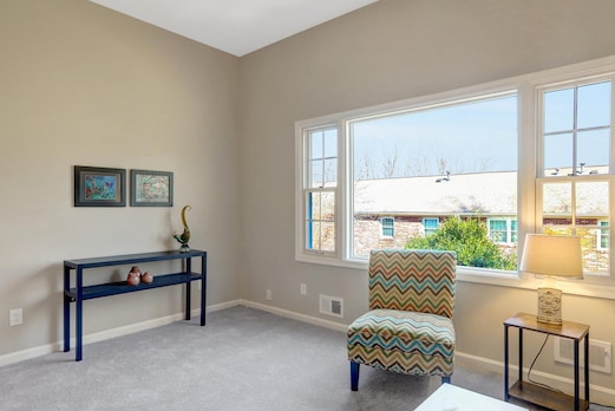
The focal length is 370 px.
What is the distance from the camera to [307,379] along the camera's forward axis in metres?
2.62

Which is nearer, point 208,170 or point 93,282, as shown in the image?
point 93,282

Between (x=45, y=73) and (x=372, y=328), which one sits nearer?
(x=372, y=328)

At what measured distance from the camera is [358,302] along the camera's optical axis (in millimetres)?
3570

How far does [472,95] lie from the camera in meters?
2.90

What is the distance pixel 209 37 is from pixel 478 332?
401 centimetres

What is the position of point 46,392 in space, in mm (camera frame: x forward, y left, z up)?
(2446, 1748, -1256)

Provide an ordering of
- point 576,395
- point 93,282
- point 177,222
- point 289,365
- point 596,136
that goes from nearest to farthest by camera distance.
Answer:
point 576,395
point 596,136
point 289,365
point 93,282
point 177,222

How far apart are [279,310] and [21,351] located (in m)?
2.37

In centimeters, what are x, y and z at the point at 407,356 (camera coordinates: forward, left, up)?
(231, -64, -96)

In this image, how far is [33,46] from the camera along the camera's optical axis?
315 cm

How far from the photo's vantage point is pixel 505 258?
2.93m

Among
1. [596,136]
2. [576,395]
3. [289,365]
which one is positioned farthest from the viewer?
[289,365]

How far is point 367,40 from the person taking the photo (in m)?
3.55

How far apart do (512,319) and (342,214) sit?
181cm

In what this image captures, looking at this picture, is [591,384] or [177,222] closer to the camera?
[591,384]

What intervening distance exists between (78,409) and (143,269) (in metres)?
1.69

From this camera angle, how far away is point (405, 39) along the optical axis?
10.8ft

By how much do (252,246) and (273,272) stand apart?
470mm

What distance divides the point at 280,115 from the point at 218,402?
3.07 meters

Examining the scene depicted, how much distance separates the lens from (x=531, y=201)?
2618mm

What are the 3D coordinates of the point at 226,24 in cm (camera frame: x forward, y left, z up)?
(394, 85, 189)

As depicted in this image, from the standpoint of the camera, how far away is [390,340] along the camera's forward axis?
7.74 ft
